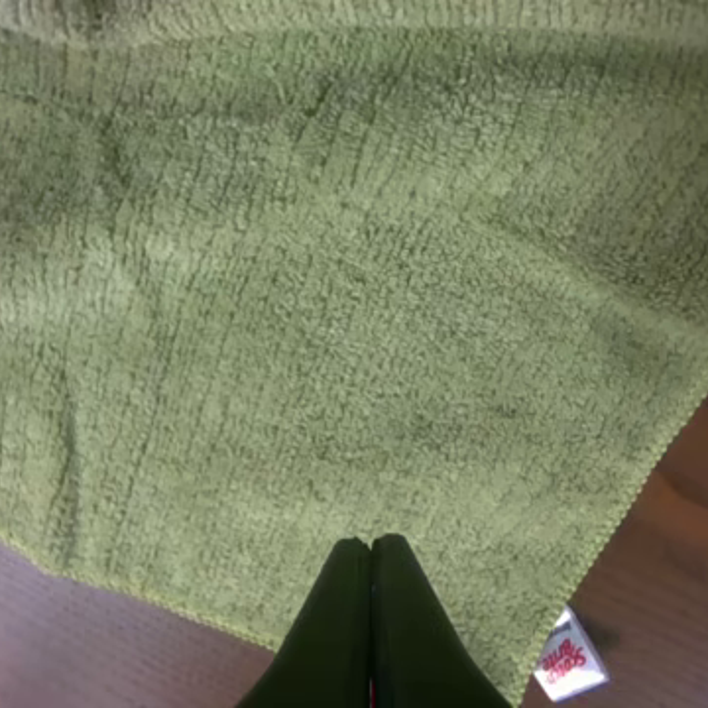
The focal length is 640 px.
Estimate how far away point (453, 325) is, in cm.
17.5
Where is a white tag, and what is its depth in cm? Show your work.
Position in the image: (571, 671)
Edge pixels: (536, 669), (589, 643)
Apparent size = √((589 − 536)² + (669 − 643)²) = 59 px
True size ≈ 1.9 cm
Depth = focal length × true size / apparent size = 640 × 1.9 / 59 = 20.6 cm
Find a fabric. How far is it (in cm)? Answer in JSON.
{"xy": [238, 282], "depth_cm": 17.7}
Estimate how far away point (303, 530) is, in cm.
19.9
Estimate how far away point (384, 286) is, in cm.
17.4
